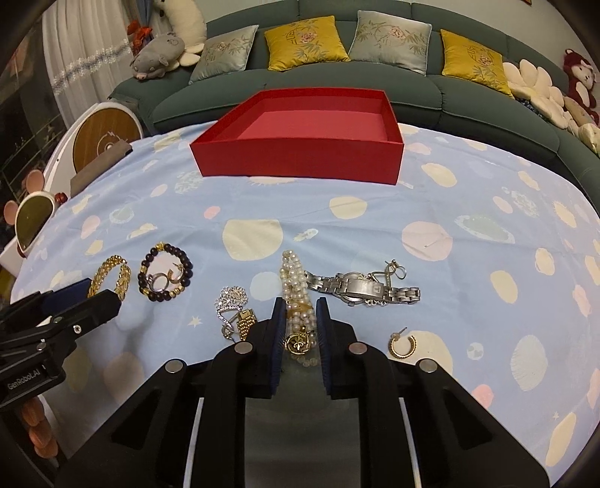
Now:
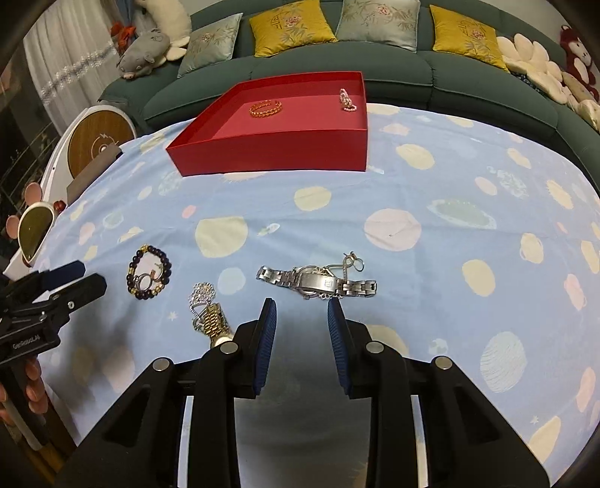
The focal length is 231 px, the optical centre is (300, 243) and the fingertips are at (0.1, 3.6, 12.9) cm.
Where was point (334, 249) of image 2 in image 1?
[374, 257]
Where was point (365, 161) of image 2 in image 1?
[397, 175]
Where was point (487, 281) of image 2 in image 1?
[511, 290]
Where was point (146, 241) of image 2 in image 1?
[161, 239]
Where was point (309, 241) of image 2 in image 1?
[349, 249]
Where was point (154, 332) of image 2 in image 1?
[173, 339]
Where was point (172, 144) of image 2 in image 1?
[196, 141]
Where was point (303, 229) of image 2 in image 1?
[341, 237]
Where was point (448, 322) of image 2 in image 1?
[482, 327]
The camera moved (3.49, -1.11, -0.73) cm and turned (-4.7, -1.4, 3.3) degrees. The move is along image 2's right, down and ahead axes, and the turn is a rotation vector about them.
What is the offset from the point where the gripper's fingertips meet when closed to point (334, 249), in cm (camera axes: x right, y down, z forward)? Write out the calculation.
Same point in image 1: (374, 257)
Lens distortion: too large to triangulate
Depth ≈ 17.3 cm
Right of the camera = (x - centre x) * depth / focal length = (334 - 300) * 17.3 / 231 = 2.5 cm
Down from the camera = (y - centre y) * depth / focal length = (249 - 243) * 17.3 / 231 = 0.4 cm
From the fingertips = (right, down, depth) - fingertips = (2.5, 0.4, 17.3) - (0.1, 3.6, 12.9) = (2.4, -3.2, 4.4) cm
Between the fingers? no
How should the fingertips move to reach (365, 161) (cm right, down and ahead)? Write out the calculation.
Same point in image 1: (397, 175)
Lens distortion: too large to triangulate
Depth ≈ 20.8 cm
Right of the camera ≈ 6.3 cm
Down from the camera ≈ -7.9 cm
From the fingertips = (right, down, depth) - fingertips = (6.3, -7.9, 20.8) - (0.1, 3.6, 12.9) = (6.2, -11.5, 7.9) cm
Between the fingers? no
